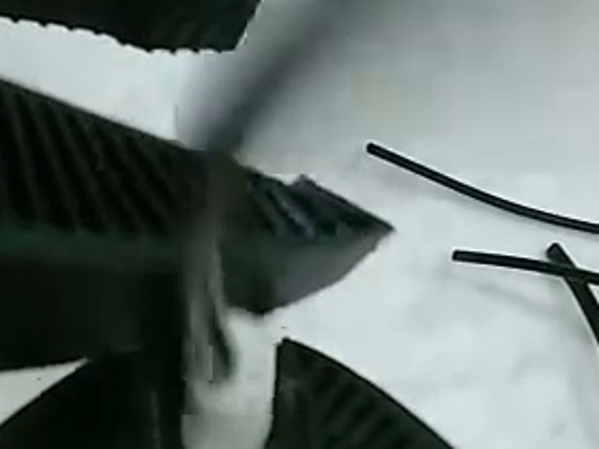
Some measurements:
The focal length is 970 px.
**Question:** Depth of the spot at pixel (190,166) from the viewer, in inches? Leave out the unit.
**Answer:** 4.4

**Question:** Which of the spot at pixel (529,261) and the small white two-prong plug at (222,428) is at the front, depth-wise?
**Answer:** small white two-prong plug at (222,428)

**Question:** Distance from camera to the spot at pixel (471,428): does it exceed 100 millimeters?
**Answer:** Yes.

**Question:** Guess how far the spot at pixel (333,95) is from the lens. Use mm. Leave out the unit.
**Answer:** 366

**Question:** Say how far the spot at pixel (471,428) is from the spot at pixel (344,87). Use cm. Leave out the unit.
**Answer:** 15.0

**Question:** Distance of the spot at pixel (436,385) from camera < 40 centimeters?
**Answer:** Yes.

